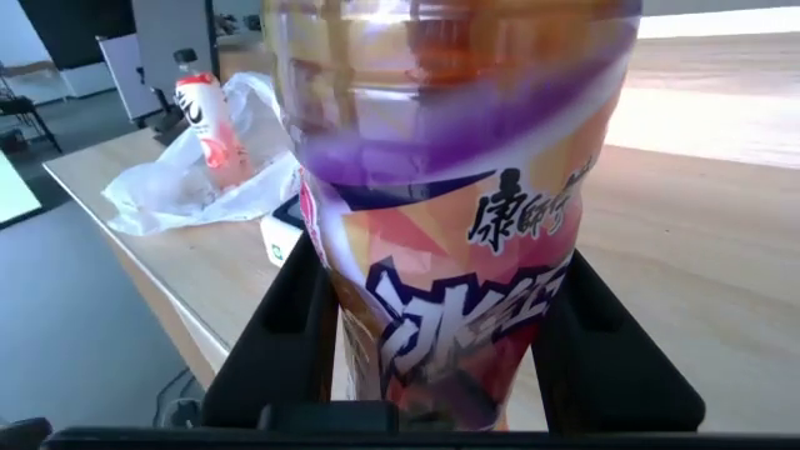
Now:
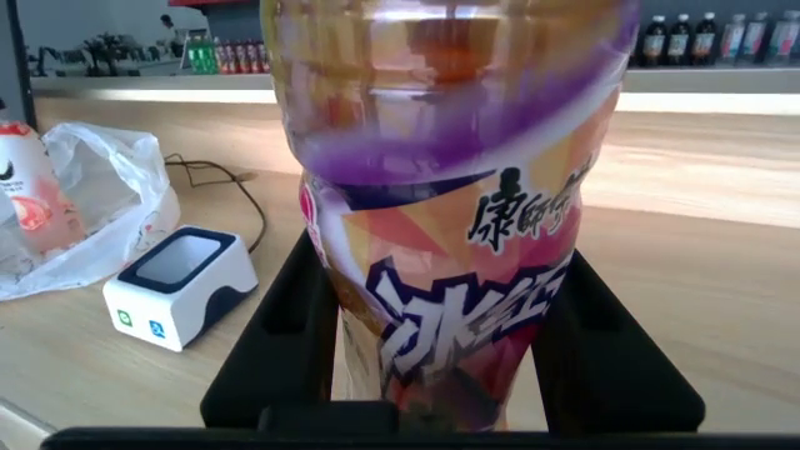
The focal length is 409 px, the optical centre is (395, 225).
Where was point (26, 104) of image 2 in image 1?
[213, 56]
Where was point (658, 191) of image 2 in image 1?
out of view
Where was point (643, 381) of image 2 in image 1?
on the gripper
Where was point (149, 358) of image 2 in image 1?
hidden
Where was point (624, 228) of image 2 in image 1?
out of view
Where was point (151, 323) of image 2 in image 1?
hidden
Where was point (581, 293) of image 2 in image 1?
on the gripper
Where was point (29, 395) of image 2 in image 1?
[207, 305]
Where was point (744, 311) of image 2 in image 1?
out of view
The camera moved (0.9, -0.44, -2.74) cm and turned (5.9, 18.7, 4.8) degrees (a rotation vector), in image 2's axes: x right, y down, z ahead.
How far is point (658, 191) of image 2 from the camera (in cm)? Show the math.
In image 1: out of view, so can't triangulate
Depth ≈ 50.0 cm
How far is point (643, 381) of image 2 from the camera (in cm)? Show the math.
In image 1: it moves with the camera, so can't triangulate
Depth ≈ 6.9 cm
